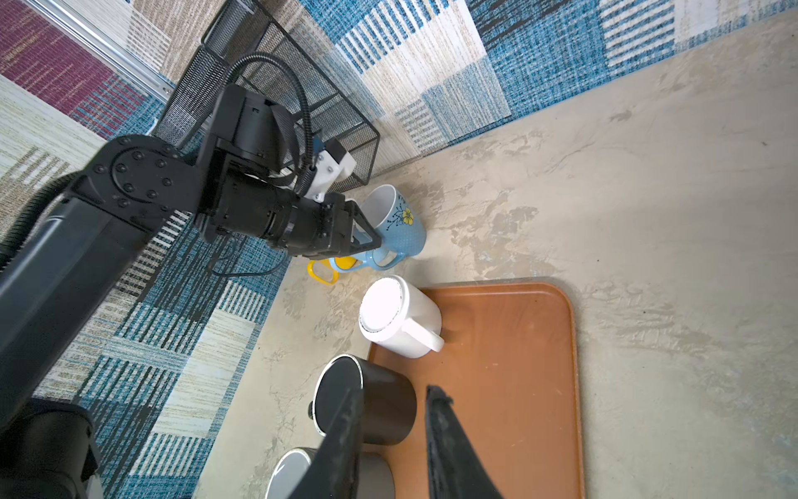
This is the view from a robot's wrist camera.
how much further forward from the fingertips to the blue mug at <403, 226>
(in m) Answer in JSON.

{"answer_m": 0.329}

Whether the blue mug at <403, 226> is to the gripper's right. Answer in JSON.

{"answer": true}

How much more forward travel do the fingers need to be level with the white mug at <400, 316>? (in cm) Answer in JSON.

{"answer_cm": 19.6}

